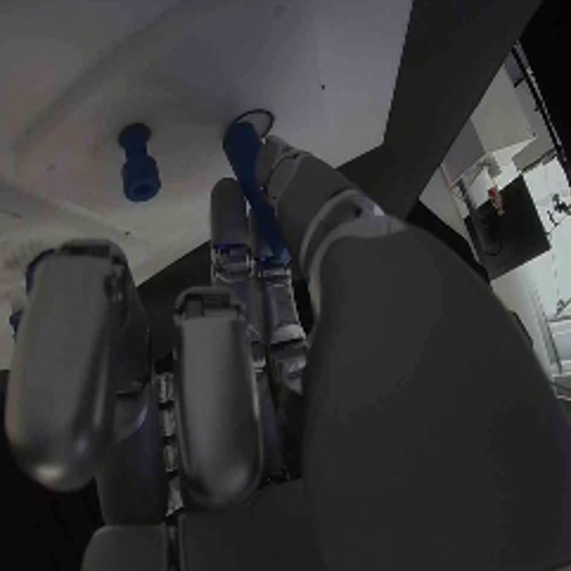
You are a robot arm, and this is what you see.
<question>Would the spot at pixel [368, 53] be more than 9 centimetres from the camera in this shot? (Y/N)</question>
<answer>Y</answer>
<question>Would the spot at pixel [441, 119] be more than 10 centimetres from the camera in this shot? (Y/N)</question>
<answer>Y</answer>
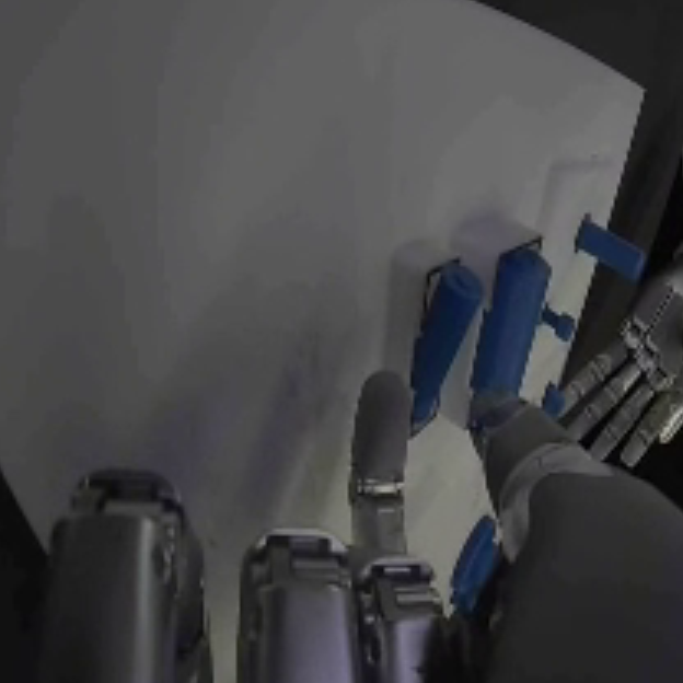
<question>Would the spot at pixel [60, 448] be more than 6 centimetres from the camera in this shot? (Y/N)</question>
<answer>Y</answer>
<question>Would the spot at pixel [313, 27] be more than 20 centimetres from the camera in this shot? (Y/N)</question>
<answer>N</answer>
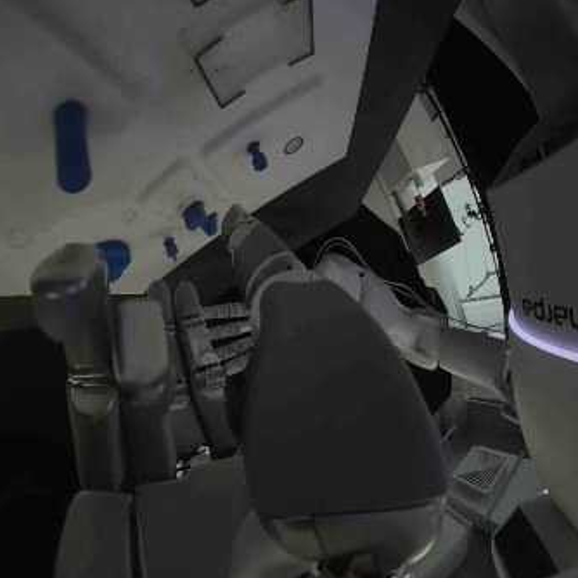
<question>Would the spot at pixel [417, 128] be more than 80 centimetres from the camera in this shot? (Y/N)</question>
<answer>Y</answer>
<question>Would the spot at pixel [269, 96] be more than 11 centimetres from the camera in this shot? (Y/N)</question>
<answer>Y</answer>
